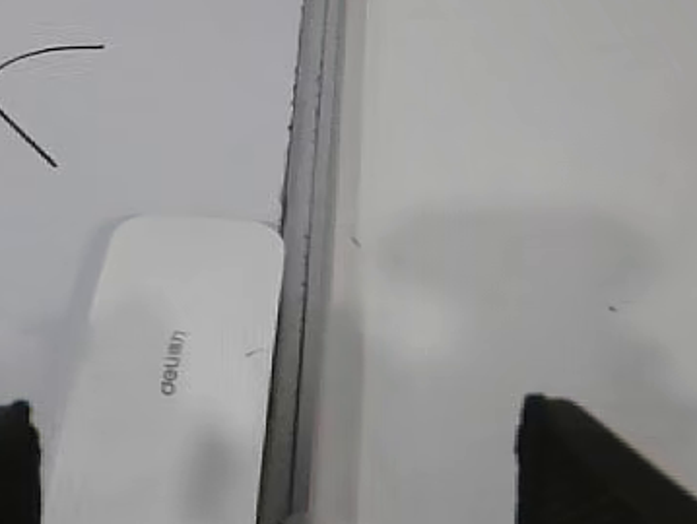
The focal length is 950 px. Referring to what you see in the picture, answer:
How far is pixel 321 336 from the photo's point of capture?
0.345 metres

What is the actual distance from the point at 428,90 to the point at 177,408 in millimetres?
203

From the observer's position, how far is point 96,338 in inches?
11.73

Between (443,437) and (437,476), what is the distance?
0.014m

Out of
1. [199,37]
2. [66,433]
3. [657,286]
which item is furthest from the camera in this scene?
[199,37]

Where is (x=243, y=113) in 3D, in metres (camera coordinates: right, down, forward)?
(-0.044, -0.063, 0.400)

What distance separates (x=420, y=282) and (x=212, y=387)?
0.348ft

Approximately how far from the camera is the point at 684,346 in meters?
0.354

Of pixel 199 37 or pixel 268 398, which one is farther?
pixel 199 37

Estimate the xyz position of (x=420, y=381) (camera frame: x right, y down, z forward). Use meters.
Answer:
(0.025, 0.042, 0.340)

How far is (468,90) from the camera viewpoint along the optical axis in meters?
0.426

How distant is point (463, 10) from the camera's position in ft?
1.501

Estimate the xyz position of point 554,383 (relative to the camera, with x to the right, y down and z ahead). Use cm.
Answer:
(7.2, 4.3, 34.2)

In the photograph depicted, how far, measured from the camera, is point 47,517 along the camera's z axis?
26.8cm

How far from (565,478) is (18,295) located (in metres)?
0.280

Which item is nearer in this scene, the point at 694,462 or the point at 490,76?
the point at 694,462

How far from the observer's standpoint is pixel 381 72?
1.407ft

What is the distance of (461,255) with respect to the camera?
0.372 metres

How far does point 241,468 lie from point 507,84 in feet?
0.752

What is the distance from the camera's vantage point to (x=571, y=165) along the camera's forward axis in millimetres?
402

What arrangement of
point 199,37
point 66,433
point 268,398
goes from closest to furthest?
point 66,433, point 268,398, point 199,37

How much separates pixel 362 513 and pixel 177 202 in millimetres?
140

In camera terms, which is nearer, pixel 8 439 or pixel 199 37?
pixel 8 439
